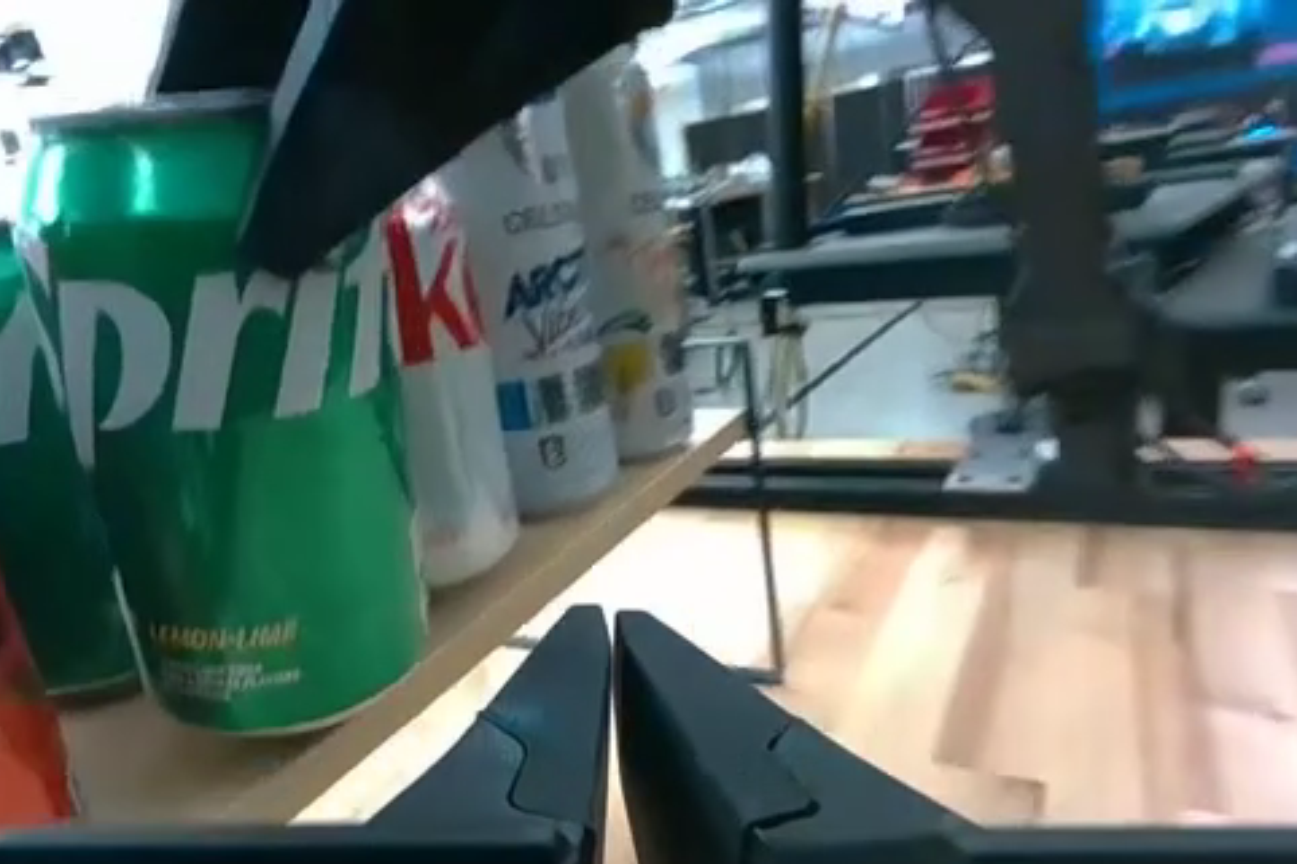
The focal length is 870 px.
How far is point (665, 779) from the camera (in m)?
0.078
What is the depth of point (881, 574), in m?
0.543
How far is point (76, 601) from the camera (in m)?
0.220
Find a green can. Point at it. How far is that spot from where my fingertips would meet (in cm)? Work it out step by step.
Where the fingertips would meet: pixel (610, 644), depth ≈ 11.0 cm
Green can: pixel (232, 380), depth ≈ 15.7 cm
Forward = object depth − fingertip depth = 15.7 − 11.0 = 4.7 cm
Right of the fingertips ≈ -6.4 cm
Down from the fingertips ≈ -3.9 cm
Total distance = √(forward² + right² + down²) = √(4.7² + (-6.4)² + (-3.9)²) = 8.8 cm
